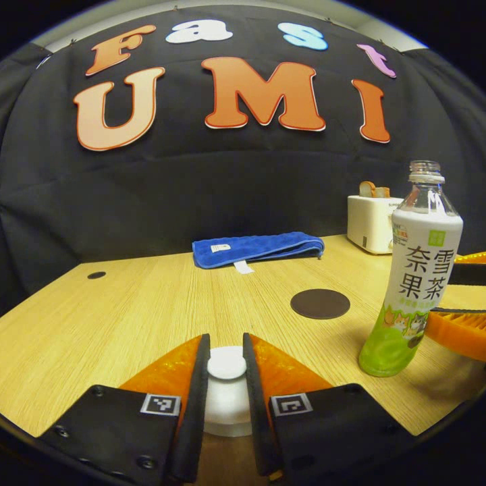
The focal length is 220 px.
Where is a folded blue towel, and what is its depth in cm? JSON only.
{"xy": [256, 248], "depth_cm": 58.0}
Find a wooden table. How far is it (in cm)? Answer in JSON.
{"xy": [115, 324], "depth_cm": 30.7}
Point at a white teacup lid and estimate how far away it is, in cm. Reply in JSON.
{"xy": [227, 368], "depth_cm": 10.6}
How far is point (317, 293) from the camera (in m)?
0.351
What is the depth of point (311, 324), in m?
0.272
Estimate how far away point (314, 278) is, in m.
0.412
